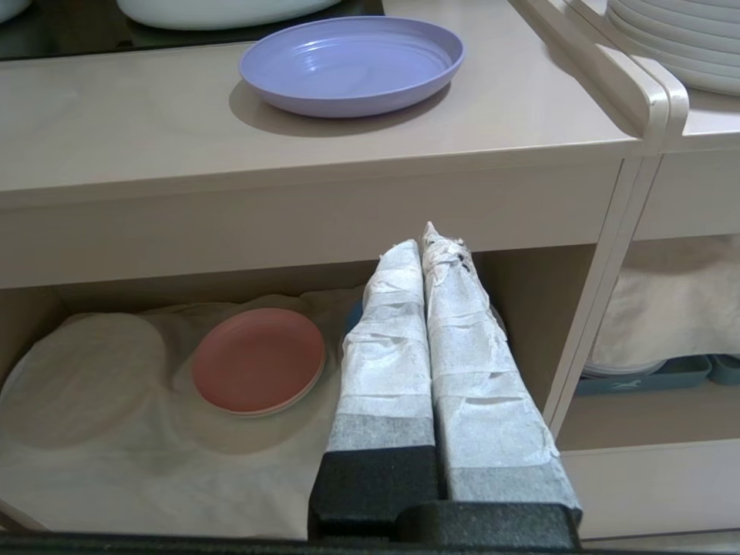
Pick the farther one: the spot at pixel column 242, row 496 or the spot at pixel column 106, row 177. the spot at pixel column 242, row 496
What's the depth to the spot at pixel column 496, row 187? 37.7 cm
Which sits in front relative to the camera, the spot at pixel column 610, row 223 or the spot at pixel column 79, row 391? the spot at pixel column 610, row 223
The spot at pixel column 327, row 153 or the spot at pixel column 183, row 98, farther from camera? the spot at pixel column 183, row 98
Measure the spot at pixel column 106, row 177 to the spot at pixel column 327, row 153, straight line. 16.0 cm
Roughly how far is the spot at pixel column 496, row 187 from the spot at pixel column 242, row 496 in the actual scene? 51.5 cm
